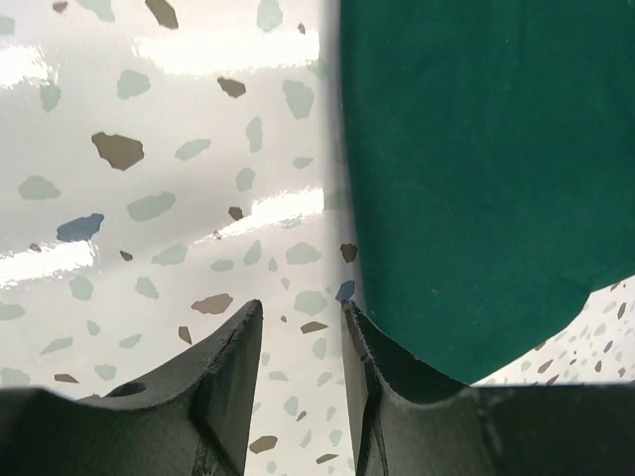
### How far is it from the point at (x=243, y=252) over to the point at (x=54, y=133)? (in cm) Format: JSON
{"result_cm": 9.6}

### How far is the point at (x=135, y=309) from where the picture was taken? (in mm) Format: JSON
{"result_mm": 188}

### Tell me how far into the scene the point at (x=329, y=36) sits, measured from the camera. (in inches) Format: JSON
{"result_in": 7.2}

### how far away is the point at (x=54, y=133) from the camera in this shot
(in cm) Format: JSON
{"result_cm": 15.1}

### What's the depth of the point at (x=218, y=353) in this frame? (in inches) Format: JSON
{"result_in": 3.7}

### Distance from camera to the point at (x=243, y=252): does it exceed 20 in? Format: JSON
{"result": false}

